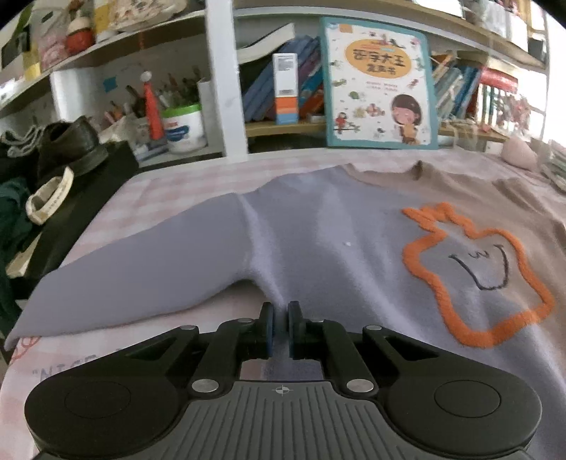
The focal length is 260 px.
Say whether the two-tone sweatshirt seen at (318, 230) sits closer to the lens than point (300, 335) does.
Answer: nope
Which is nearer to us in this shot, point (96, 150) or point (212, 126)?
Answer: point (96, 150)
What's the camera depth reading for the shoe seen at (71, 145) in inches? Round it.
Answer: 12 inches
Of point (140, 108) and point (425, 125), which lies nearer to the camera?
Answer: point (425, 125)
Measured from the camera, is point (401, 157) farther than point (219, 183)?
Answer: yep
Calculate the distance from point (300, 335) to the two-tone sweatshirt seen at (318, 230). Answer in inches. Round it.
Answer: 5 inches
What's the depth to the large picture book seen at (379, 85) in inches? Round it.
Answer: 17 inches
